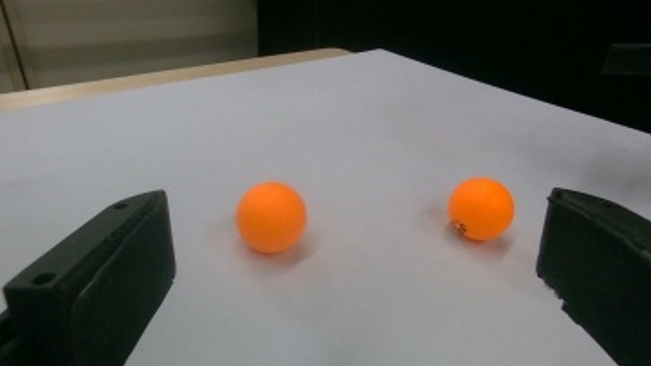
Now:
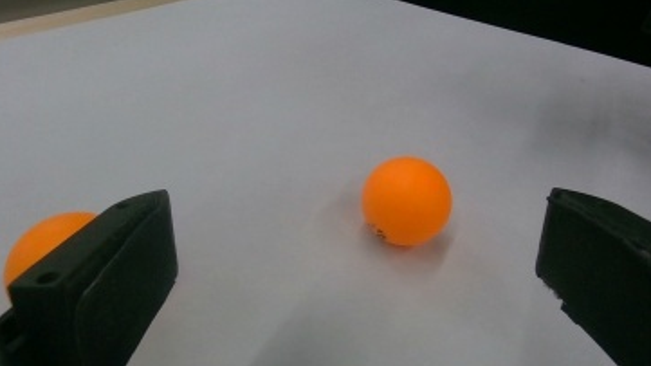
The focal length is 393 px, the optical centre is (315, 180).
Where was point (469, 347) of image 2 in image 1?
[525, 305]
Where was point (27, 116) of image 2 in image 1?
[203, 135]
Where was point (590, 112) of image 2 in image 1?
[630, 173]
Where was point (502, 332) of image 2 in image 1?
[549, 301]
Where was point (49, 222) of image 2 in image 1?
[262, 187]
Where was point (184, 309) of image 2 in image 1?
[330, 257]
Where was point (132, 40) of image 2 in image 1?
[262, 91]
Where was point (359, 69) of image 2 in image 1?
[435, 126]
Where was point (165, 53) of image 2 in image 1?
[287, 102]
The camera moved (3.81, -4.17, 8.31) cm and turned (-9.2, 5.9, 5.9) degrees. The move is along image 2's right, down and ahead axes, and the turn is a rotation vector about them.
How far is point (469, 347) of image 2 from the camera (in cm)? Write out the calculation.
Same point in image 1: (525, 305)
Lens distortion: small
Without the rotation = (525, 305) rotated by (9.2, -5.9, -5.9) degrees = (477, 216)
Disparity in y = 216 - 347 = -131 px
Pixels from centre = 216 - 180 = 36 px
Depth = (focal length · move down - pixels from centre · move ahead) / disparity = (393 · (-4.17) - 36 · 8.31) / (-131) = (-1638.81 - 299.16) / (-131) = -1937.97 / (-131) = 14.8 cm
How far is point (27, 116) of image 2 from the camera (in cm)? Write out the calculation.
Same point in image 1: (203, 135)
Lens distortion: small
Without the rotation = (203, 135) rotated by (9.2, -5.9, -5.9) degrees = (146, 81)
Disparity in x = 146 - 27 = 119 px
Pixels from centre = 146 - 315 = -169 px
Depth = (focal length · move right - pixels from centre · move ahead) / disparity = (393 · 3.81 - (-169) · 8.31) / 119 = (1497.33 - (-1404.39)) / 119 = 2901.72 / 119 = 24.4 cm
